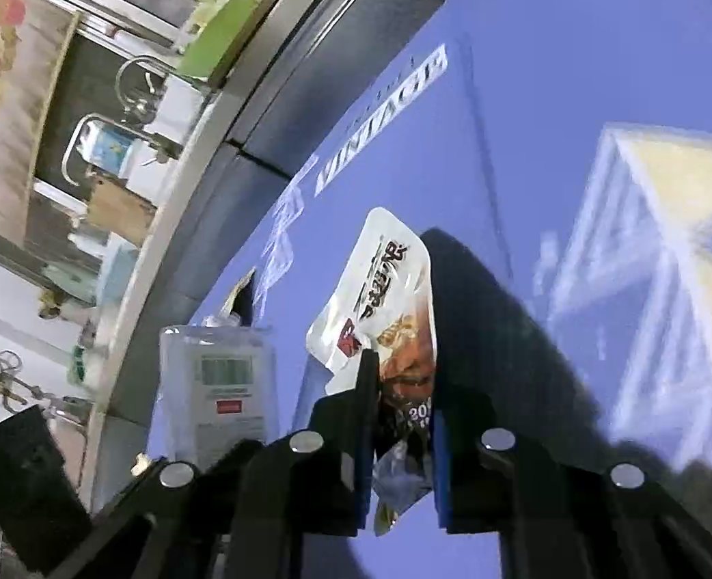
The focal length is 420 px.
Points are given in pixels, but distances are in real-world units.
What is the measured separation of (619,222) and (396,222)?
0.088 metres

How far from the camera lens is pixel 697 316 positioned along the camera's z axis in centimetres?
8.5

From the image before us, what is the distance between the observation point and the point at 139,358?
102.4 cm

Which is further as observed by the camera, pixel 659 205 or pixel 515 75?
pixel 515 75

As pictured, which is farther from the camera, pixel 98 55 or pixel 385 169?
pixel 98 55

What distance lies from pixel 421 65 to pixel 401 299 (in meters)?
0.221

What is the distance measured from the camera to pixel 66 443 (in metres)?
1.122

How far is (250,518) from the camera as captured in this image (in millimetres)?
63

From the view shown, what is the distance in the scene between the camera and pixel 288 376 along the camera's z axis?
29.1 centimetres

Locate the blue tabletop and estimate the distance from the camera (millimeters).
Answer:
(638,65), 116 millimeters

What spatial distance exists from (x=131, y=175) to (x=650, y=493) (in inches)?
56.40

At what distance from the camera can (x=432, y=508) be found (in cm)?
14.6

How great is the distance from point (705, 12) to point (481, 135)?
126mm

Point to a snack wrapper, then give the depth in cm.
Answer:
[382,298], 15.4 cm

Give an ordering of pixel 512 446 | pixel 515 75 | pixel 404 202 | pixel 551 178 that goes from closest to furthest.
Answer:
pixel 512 446 < pixel 551 178 < pixel 515 75 < pixel 404 202

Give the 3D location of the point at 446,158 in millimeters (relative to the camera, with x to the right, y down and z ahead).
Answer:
(48, -70, 212)

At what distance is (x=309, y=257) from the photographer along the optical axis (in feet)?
1.081

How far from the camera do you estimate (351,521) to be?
0.074 meters

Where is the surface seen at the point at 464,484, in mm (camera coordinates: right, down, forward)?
(20, 39, 74)
